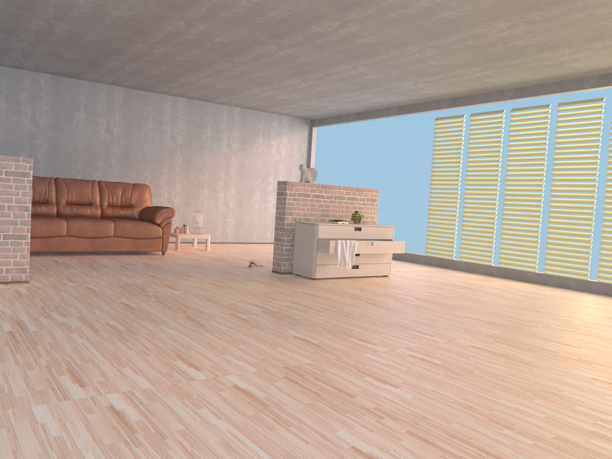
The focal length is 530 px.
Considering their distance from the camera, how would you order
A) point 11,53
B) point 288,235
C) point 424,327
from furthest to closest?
point 11,53
point 288,235
point 424,327

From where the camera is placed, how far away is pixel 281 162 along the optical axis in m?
10.2

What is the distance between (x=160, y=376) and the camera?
2396mm

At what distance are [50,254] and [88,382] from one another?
15.6 ft

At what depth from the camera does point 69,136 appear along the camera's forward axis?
7972mm

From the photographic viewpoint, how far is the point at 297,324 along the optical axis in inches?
141

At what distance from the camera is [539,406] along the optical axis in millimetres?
2307

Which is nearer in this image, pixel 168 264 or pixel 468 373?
pixel 468 373

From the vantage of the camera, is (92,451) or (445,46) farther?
(445,46)

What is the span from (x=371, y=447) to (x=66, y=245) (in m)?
5.62

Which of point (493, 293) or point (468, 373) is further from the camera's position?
point (493, 293)

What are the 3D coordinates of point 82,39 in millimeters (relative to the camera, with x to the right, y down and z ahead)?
(-2456, -2094, 5830)

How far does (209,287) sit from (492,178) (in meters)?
4.30

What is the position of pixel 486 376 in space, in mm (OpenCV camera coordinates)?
(916, 746, 2693)

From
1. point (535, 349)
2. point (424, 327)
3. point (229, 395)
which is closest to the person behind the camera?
point (229, 395)

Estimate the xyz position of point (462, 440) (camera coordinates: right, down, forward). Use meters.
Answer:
(0.56, 0.76, 1.91)

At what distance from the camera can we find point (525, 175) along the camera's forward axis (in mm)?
6751

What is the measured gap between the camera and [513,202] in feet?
22.7

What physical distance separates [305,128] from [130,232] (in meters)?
4.71

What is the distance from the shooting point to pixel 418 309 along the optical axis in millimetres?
4400

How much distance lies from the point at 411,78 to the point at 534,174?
1.96m

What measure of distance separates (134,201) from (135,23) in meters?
2.99

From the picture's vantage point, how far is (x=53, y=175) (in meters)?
7.89
